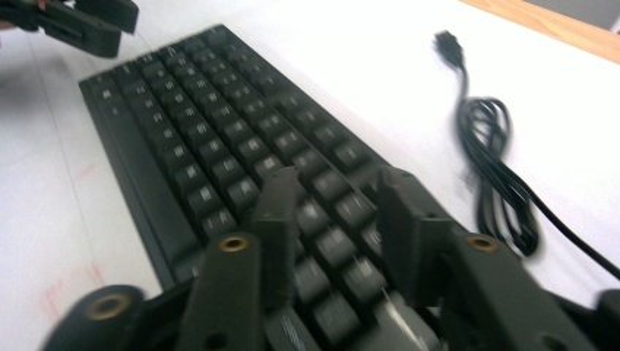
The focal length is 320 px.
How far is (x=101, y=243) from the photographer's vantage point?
6.79 inches

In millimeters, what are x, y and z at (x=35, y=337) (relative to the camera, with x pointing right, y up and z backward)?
(-125, -74, -144)

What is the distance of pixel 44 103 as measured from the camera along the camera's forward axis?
25.2 cm

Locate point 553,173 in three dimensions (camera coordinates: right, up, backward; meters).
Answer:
(0.148, 0.001, -0.191)

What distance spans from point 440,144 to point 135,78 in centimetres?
22.4

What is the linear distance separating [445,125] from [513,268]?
175mm

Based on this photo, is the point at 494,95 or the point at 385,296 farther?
the point at 494,95

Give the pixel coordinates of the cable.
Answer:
(497, 176)

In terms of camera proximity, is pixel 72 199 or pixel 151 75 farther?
pixel 151 75

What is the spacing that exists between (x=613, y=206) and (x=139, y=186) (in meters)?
0.262

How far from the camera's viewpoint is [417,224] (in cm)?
7.3

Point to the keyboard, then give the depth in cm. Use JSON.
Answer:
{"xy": [183, 125], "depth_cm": 20.0}

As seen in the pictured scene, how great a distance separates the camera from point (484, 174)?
0.181m

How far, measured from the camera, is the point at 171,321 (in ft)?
0.210

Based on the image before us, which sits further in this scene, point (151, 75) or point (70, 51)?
point (70, 51)

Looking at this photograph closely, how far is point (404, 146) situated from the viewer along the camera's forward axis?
208 mm

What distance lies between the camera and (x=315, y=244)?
0.145 m

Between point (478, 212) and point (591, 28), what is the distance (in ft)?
0.953

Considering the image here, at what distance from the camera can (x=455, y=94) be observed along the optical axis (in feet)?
0.785
